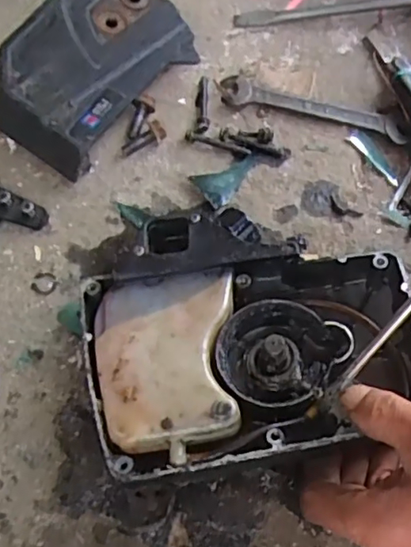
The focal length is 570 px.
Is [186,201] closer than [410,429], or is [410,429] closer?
[410,429]

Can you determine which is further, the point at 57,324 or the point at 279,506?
the point at 57,324

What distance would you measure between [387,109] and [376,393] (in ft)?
0.81

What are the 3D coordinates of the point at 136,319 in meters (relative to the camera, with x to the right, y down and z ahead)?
(-0.040, 0.028, 0.342)

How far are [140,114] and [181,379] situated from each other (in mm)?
216

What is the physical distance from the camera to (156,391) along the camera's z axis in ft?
1.02

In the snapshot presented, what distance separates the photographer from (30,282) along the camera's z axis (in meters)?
0.40

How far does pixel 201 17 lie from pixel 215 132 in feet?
0.38

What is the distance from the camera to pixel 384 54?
0.46 m

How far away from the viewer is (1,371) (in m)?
0.37

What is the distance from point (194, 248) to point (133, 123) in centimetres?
13.2

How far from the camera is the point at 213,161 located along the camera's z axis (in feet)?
1.41

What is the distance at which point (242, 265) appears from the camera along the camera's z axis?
0.35 metres

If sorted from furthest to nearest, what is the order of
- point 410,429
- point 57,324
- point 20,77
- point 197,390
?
point 20,77
point 57,324
point 197,390
point 410,429

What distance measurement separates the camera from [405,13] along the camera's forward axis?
469 mm

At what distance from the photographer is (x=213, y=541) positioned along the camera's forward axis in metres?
0.33

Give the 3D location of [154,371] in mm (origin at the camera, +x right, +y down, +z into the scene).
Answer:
(-28, 55, 317)

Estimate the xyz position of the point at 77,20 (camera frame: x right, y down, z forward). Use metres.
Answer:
(-0.091, -0.182, 0.461)

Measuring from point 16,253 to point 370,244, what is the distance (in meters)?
0.24

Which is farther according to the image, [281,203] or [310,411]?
[281,203]

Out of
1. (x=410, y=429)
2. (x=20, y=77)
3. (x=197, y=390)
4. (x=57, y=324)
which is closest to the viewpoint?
(x=410, y=429)

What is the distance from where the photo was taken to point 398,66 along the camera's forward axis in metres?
0.45

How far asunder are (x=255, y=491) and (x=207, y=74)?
0.31 metres
